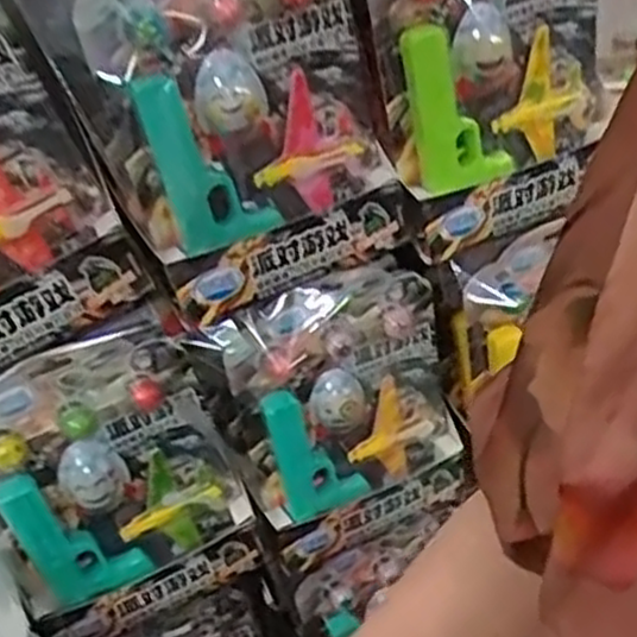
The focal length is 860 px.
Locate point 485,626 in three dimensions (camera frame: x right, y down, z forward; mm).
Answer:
(71, 131, 353)

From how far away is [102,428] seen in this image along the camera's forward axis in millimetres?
501

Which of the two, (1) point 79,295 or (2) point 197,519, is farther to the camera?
(2) point 197,519

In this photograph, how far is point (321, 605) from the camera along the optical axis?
626 mm

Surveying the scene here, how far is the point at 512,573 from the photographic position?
14.17 inches

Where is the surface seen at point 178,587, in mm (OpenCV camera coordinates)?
(-90, 173, 547)

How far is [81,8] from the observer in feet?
1.374

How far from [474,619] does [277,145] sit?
0.278 m

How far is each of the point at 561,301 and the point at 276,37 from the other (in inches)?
10.09

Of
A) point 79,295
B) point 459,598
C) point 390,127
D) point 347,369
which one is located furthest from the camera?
point 347,369

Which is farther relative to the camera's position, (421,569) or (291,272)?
(291,272)

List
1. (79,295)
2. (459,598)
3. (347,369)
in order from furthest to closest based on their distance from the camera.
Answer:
(347,369)
(79,295)
(459,598)

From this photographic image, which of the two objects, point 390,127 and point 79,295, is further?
point 390,127

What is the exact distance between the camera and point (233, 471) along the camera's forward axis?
55.0 cm

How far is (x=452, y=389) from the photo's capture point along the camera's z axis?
63.8 cm

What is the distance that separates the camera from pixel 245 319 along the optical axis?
0.508m

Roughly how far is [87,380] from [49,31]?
0.595 feet

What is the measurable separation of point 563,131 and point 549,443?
318 mm

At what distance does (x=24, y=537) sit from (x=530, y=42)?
417mm

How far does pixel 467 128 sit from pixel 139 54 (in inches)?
7.55

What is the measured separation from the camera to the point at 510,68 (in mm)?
509

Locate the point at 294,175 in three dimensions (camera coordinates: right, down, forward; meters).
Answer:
(-0.014, -0.081, 0.495)

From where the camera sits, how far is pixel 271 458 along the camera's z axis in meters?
0.568
